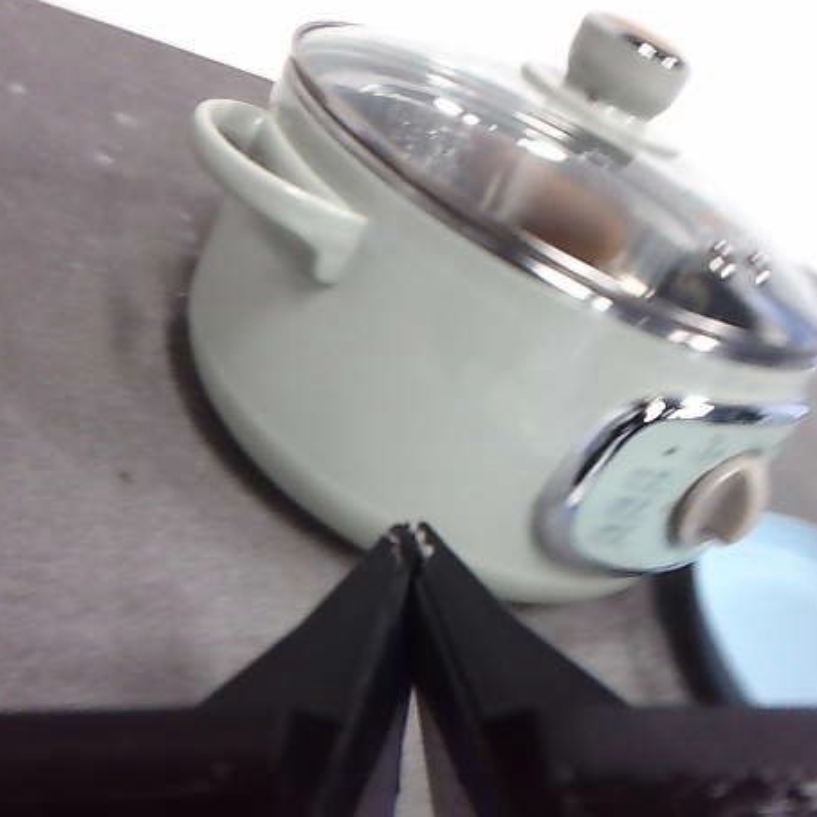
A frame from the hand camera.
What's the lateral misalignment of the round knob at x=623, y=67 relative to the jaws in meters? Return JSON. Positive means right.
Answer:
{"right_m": 0.076}
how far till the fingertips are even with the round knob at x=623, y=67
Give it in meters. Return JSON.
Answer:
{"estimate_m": 0.201}
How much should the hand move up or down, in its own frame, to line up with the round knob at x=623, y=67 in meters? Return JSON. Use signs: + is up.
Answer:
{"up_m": 0.075}
